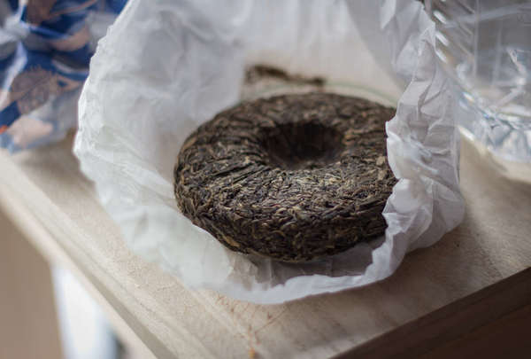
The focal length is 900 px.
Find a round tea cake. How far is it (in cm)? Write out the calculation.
Position in the image: (289, 175)
Edge pixels: (176, 187), (387, 164)
Size in pixels = sqrt((387 - 176)**2 + (187 - 164)**2) = 212 px
Physical size ~ 16.4 cm
Distance from the camera = focal length * physical size / size in pixels = 900 * 16.4 / 212 = 69.6 cm
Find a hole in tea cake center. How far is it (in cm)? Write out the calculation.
Position in the image: (303, 145)
Edge pixels: (265, 146), (342, 145)
Size in pixels = sqrt((342 - 265)**2 + (146 - 145)**2) = 77 px
Physical size ~ 6.7 cm
Distance from the camera = focal length * physical size / size in pixels = 900 * 6.7 / 77 = 78.3 cm
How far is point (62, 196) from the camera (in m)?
0.772
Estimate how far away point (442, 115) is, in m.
0.667
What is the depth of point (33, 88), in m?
0.808
